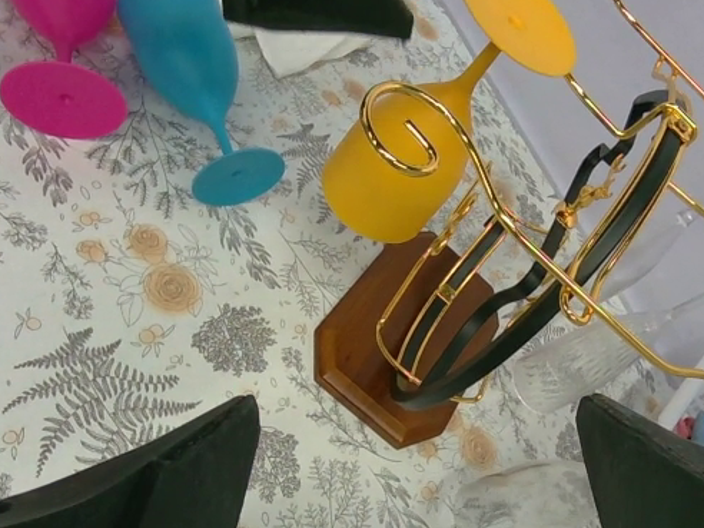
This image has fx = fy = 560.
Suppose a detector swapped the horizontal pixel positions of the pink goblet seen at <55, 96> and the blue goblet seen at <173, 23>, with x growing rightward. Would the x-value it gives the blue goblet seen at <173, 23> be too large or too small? Too small
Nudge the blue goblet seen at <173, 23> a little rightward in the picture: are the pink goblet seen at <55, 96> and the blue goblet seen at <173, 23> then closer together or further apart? Further apart
